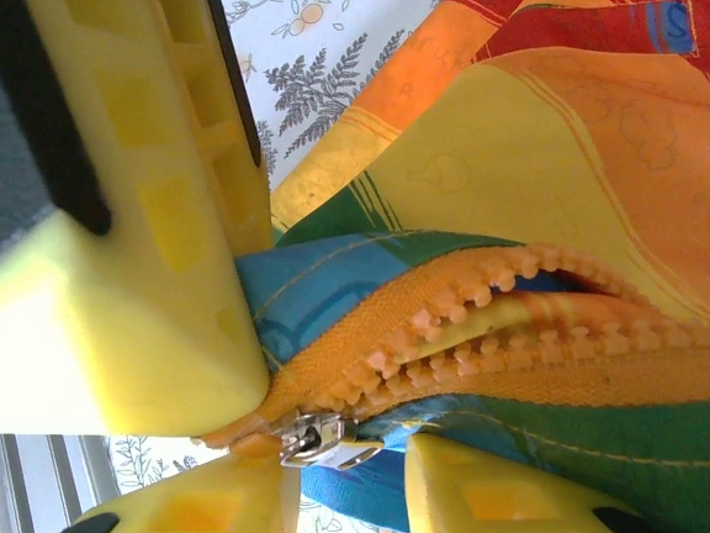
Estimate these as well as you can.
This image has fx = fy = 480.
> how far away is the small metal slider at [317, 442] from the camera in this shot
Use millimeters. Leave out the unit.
67
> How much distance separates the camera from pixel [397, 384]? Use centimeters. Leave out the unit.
6.4
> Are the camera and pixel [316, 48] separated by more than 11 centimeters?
Yes.
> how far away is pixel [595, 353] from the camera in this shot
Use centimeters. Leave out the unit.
6.3
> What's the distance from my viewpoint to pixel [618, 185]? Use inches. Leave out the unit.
5.3
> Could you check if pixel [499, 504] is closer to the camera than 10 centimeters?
Yes.
